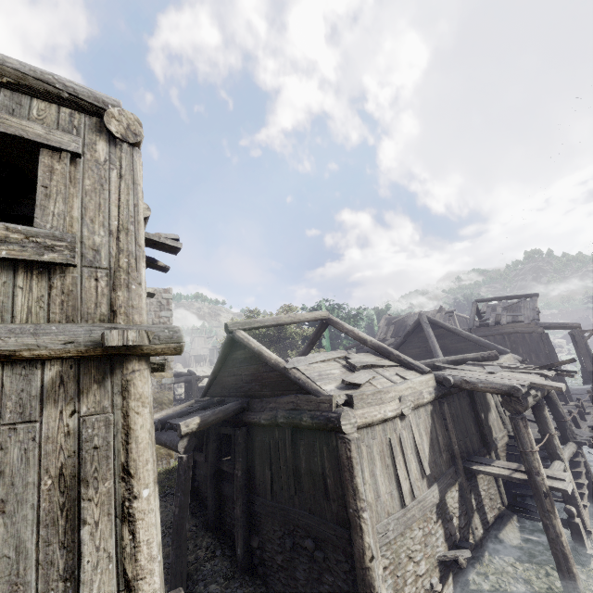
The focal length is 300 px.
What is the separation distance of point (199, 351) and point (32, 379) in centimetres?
6324

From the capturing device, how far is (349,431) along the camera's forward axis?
23.4ft

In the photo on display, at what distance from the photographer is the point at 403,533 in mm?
7266

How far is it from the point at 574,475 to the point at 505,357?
6.33 metres

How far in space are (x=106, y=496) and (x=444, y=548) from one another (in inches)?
371

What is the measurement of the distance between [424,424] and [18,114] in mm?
10939

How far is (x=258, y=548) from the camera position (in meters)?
8.93

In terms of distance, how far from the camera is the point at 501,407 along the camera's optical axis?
13.4m

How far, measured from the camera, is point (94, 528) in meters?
2.31

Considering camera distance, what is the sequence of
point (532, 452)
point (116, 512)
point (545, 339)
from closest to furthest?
1. point (116, 512)
2. point (532, 452)
3. point (545, 339)

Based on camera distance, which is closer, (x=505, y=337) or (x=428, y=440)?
(x=428, y=440)

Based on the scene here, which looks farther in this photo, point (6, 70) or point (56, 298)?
point (6, 70)

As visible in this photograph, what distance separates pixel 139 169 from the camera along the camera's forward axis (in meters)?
3.59

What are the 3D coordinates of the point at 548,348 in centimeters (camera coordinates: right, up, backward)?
(1881, -390, -2209)

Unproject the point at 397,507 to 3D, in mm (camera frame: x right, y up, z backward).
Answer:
(2540, -5276, -7422)

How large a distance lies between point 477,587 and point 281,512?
5.69 m

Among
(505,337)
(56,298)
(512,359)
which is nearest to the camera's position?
(56,298)

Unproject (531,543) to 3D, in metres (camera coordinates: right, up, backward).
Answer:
(7.53, -7.91, -9.50)

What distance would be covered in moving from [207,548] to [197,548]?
0.31m

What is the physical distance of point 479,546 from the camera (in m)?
8.99

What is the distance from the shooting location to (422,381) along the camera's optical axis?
9.87m

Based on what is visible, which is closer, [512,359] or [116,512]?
[116,512]

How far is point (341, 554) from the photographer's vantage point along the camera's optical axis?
671 centimetres
